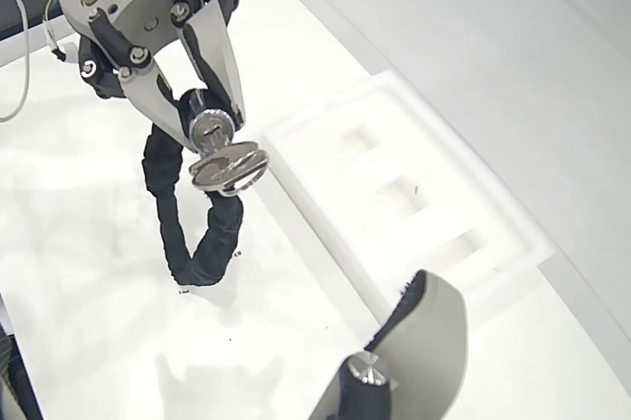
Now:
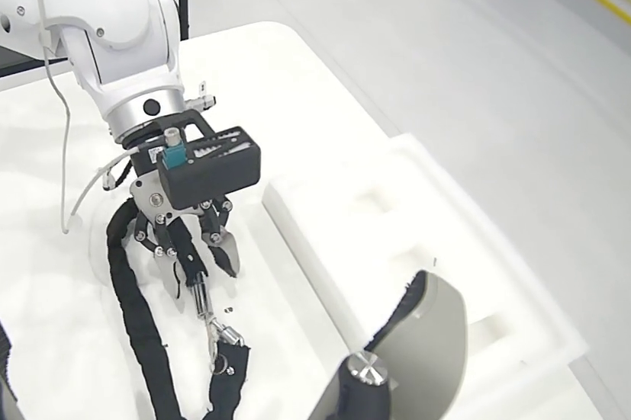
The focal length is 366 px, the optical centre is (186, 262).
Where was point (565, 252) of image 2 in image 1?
[550, 163]
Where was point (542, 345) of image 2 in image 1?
[513, 253]
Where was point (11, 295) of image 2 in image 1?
[42, 265]
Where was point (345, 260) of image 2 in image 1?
[336, 197]
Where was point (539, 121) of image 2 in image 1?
[522, 31]
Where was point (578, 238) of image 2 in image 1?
[563, 147]
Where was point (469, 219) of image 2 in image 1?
[446, 147]
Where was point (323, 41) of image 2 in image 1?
out of view
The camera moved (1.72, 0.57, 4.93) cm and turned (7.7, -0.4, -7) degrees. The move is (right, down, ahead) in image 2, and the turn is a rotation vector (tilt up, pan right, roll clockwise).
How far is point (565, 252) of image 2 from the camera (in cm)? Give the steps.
Same point in image 1: (550, 163)
Lens distortion: too large to triangulate
Estimated depth ≈ 106.3 cm
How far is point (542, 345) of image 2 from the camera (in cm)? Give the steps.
Same point in image 1: (513, 253)
Lens distortion: too large to triangulate
Estimated depth ≈ 33.7 cm
